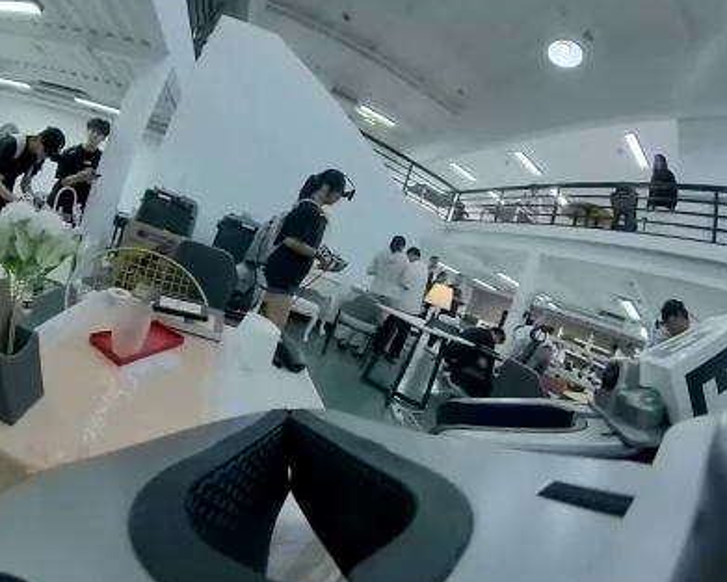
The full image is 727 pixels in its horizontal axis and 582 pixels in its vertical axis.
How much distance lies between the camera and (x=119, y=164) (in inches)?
68.32

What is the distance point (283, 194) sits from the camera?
3255 mm

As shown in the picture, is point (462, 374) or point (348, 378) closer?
point (348, 378)

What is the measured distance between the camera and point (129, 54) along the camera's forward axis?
5.464ft

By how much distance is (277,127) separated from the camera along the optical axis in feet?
10.027

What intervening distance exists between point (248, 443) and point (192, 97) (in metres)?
3.877

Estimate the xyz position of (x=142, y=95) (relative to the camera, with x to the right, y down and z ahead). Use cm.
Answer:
(-192.9, -184.5, 169.9)

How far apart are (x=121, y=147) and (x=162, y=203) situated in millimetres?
666

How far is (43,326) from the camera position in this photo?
0.315 meters

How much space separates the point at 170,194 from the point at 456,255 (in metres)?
5.083

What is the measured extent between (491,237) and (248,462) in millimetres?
5801

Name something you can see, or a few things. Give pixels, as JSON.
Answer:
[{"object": "tray", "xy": [147, 344]}]

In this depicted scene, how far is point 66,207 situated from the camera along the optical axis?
1.336m

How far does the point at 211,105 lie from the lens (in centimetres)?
259.9

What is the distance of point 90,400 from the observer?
10.47 inches

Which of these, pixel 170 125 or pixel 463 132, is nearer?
pixel 170 125

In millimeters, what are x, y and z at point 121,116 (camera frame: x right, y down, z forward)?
(-2090, -1622, 1637)
